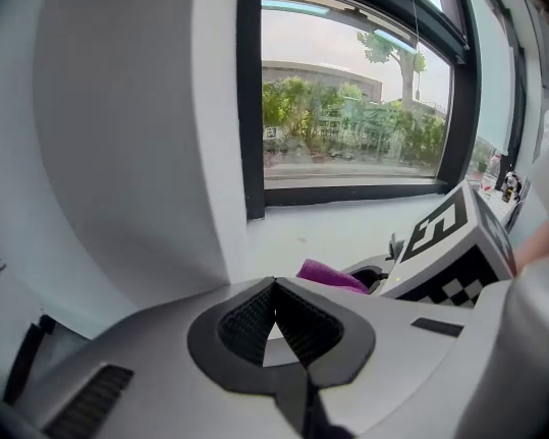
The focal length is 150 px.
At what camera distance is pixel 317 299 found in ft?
0.257

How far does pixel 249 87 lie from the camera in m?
0.196

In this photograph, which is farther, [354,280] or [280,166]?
[280,166]

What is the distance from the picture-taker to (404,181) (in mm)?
439

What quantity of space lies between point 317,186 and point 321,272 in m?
0.259

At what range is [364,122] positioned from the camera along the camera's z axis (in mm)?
388

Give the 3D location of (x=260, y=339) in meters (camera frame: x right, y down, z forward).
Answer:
(-0.009, 0.083, 0.092)

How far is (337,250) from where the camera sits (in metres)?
0.279

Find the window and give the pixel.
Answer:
(352, 108)

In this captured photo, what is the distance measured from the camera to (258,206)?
32.7 cm

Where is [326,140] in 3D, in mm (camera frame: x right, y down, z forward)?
(156, -234, 407)

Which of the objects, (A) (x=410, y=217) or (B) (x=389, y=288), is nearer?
(B) (x=389, y=288)

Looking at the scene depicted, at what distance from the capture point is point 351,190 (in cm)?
40.0

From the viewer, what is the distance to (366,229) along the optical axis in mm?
323

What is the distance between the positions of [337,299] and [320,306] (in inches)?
0.45

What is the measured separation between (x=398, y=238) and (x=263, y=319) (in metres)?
0.122

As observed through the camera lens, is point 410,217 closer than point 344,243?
No

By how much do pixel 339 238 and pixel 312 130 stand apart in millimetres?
305
